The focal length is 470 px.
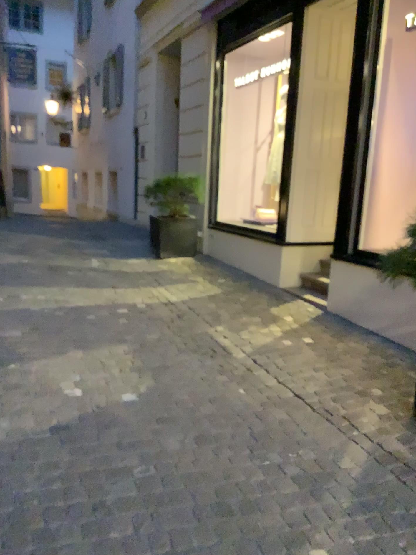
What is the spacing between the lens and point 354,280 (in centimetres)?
445

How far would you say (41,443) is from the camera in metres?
2.23

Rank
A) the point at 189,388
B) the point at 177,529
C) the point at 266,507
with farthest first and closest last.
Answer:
the point at 189,388
the point at 266,507
the point at 177,529

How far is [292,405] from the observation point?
2.96 metres

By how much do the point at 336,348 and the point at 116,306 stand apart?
2.07 meters

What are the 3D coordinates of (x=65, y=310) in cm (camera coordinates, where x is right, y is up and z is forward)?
(-128, -30, 423)

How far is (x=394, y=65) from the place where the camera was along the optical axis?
444 cm

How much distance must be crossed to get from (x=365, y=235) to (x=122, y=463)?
3511 millimetres

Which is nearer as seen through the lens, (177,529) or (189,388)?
(177,529)

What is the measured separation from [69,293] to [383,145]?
345cm

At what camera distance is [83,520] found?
1.79 meters

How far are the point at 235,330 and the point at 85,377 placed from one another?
1.62 meters

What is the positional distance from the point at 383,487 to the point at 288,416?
2.20 ft

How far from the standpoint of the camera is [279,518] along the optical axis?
1962 mm

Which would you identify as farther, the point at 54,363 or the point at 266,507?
the point at 54,363

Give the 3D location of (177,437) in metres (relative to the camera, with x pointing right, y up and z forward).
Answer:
(-0.15, -0.82, 2.45)

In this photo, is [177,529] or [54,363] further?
[54,363]

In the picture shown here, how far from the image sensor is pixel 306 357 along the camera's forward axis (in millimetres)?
3720

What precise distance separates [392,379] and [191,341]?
5.06ft

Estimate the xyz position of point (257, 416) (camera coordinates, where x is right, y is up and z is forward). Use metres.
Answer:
(0.29, -0.82, 2.78)

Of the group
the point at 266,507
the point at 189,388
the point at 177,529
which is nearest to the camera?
the point at 177,529

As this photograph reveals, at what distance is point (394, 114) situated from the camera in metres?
4.44

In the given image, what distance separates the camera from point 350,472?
2364 mm
